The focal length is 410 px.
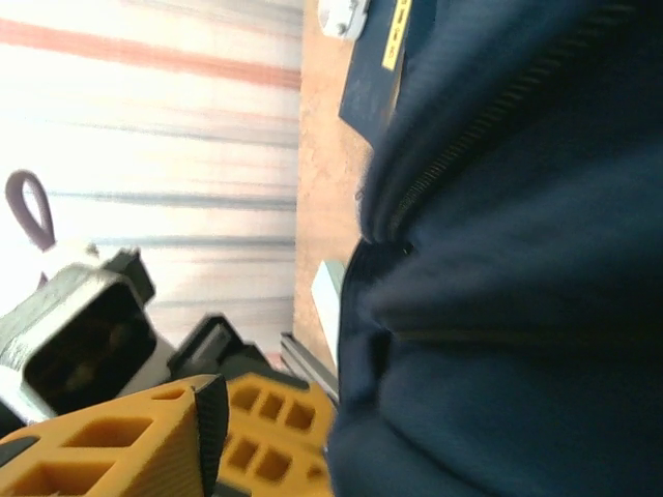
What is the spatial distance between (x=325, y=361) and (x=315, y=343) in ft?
0.15

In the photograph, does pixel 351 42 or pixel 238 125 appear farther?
pixel 238 125

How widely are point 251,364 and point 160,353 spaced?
45 millimetres

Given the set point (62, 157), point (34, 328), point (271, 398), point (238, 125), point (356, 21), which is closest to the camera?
point (34, 328)

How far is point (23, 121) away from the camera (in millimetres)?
580

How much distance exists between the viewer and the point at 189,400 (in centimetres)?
7.7

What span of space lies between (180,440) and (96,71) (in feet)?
2.29

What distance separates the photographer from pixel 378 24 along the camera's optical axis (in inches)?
16.80

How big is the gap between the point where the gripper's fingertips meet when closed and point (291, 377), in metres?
0.07

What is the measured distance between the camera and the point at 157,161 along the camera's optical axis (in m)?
0.66

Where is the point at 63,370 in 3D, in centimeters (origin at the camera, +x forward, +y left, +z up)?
(12.8, 8.4, -3.9)

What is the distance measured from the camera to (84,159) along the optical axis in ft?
2.02

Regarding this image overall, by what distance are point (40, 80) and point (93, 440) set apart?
0.69 metres

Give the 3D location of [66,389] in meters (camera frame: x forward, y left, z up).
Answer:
(0.131, 0.085, -0.047)

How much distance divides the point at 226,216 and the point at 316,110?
24.4 cm

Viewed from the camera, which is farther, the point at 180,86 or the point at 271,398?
the point at 180,86

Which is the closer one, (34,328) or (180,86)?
(34,328)

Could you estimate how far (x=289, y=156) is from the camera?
2.447 feet

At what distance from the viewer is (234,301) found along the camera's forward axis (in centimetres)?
74.1

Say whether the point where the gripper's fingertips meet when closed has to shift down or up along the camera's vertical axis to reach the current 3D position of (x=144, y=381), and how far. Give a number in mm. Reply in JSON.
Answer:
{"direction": "down", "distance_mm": 23}

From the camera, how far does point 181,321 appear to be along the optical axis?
707 mm

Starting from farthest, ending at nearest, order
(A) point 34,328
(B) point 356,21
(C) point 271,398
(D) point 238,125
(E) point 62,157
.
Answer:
(D) point 238,125 > (E) point 62,157 > (B) point 356,21 > (C) point 271,398 > (A) point 34,328

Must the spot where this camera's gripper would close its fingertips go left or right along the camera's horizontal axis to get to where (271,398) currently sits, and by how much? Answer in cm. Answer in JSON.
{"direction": "left", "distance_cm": 2.3}

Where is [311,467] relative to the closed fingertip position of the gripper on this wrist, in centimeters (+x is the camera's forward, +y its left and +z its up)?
(4.1, 0.7, -4.0)

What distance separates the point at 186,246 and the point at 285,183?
206 mm

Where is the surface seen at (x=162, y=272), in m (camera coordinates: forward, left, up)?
(0.683, 0.280, -0.045)

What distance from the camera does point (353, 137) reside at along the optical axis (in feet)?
1.64
